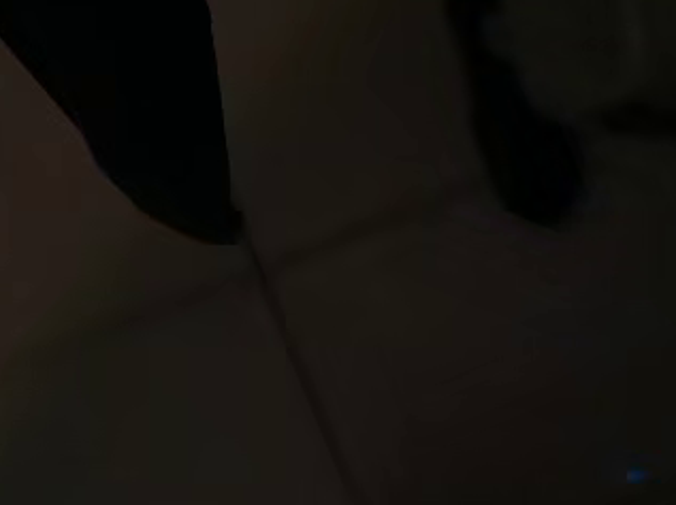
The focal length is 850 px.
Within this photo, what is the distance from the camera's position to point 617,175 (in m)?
0.602

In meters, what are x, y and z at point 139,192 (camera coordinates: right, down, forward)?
(-0.021, -0.006, 0.094)

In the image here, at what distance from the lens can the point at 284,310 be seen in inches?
25.02

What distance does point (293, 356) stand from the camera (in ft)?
2.078

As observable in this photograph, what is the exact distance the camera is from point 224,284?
636 mm

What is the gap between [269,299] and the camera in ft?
2.087

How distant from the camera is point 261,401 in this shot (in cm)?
63.2

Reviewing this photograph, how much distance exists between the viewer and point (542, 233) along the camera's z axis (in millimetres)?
623

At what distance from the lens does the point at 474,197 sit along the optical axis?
0.626 meters

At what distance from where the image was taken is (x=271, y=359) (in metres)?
0.633
